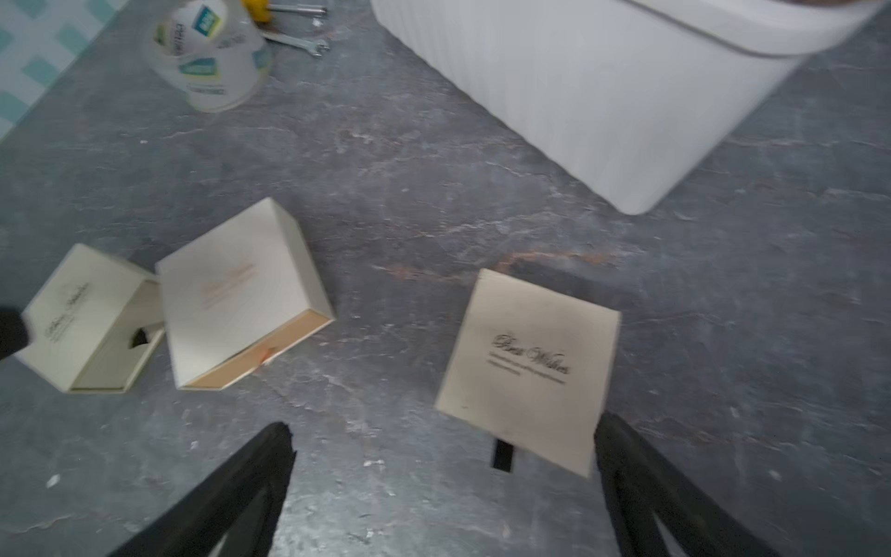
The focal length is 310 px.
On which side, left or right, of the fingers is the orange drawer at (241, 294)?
Confirmed: left.
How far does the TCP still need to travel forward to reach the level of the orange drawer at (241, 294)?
Something like 11.5 centimetres.
